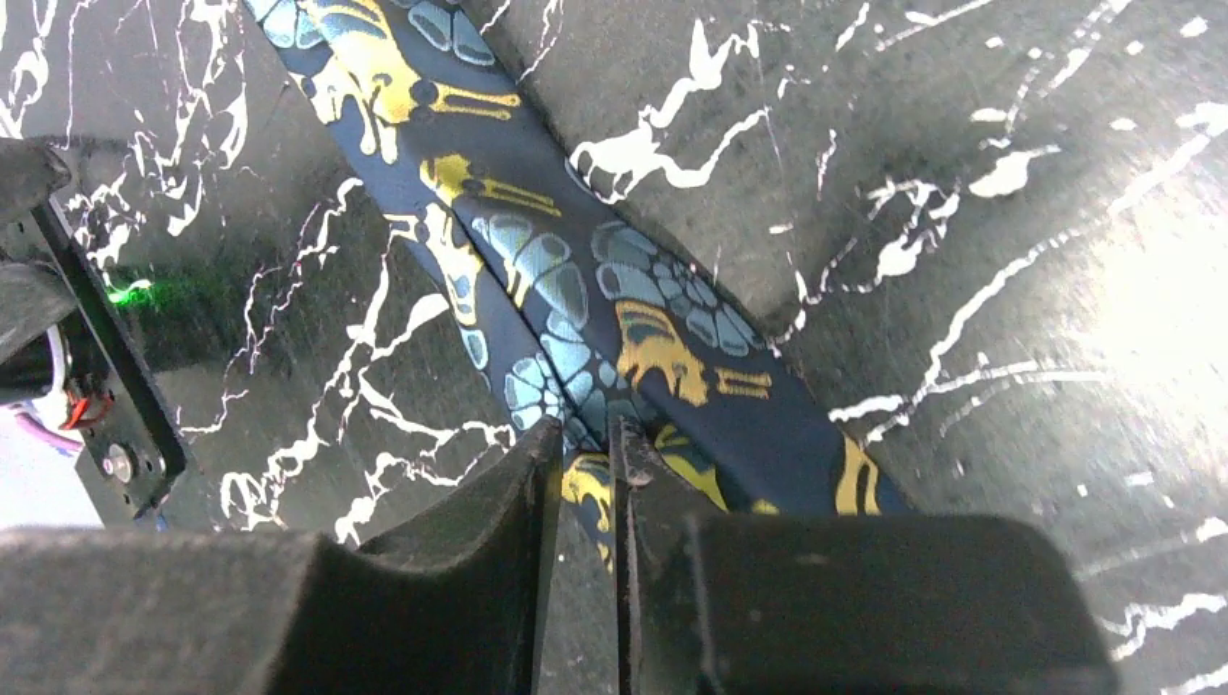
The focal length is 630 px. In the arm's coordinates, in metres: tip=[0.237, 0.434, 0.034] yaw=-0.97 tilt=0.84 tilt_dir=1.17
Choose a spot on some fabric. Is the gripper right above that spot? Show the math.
Fabric: at (603, 333)
Where the gripper would land: (582, 428)
Error right in the image: about 0.008 m
Error up in the image: about 0.025 m
Image right, in the arm's axes = (cos(yaw), sin(yaw)) = (cos(-0.97), sin(-0.97)) = (0.565, -0.825)
Image up, in the arm's axes = (-sin(yaw), cos(yaw)) = (0.825, 0.565)
Move = error right * image right + error up * image up = 0.008 * (0.565, -0.825) + 0.025 * (0.825, 0.565) = (0.025, 0.008) m
Target = tip + move = (0.237, 0.434) + (0.025, 0.008) = (0.262, 0.442) m
Distance to move = sqrt(0.025^2 + 0.008^2) = 0.026 m
Lined up (within 0.02 m)? 0.026 >= 0.02, so no
